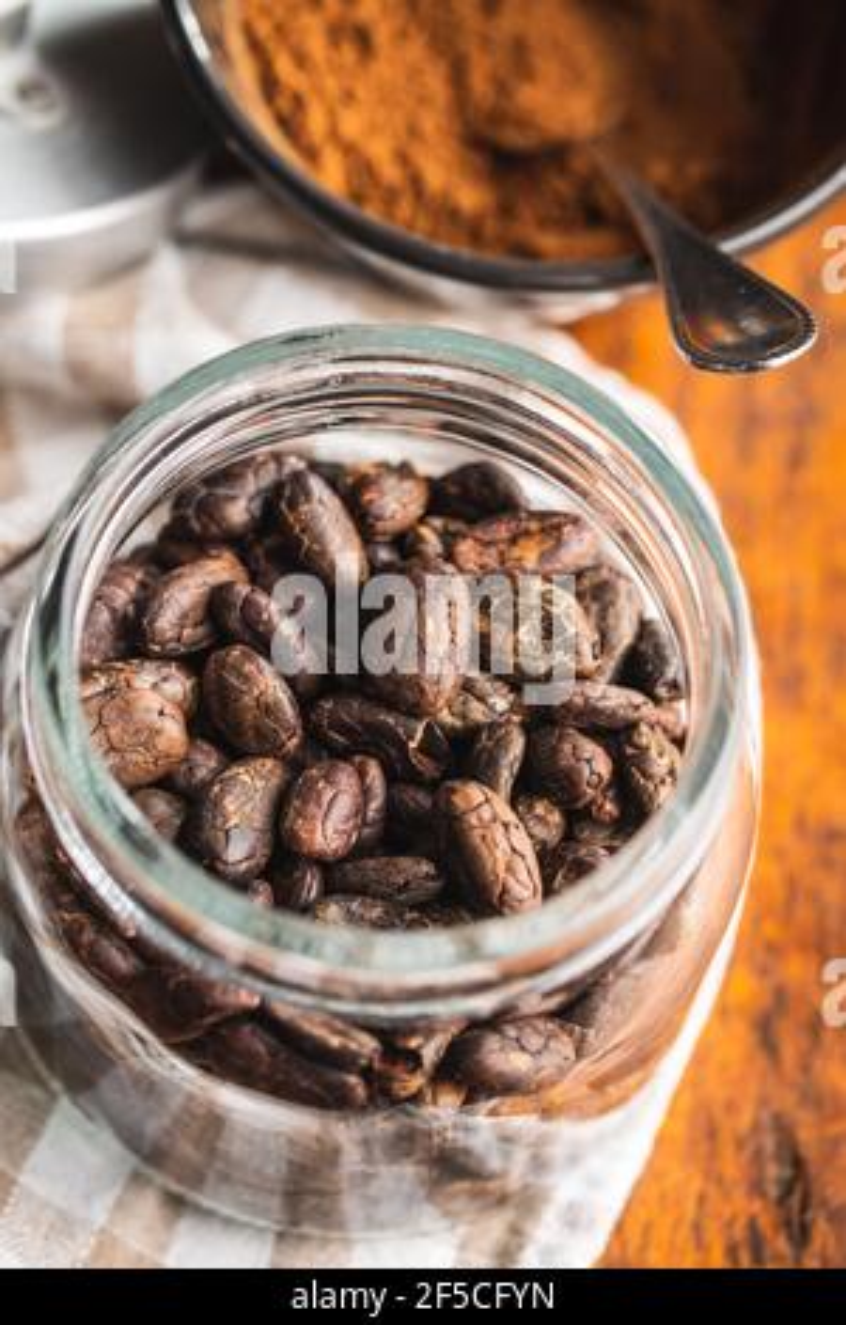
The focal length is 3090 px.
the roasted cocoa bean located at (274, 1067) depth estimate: 15.6 inches
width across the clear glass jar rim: 3.5 inches
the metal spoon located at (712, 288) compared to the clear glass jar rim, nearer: the clear glass jar rim
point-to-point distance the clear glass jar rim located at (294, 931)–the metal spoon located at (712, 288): 6.2 inches
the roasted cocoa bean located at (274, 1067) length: 0.9 inches
